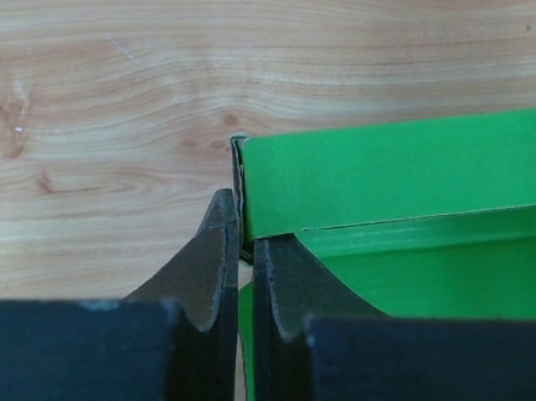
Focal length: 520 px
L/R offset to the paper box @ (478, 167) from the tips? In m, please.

From here, 0.048 m right.

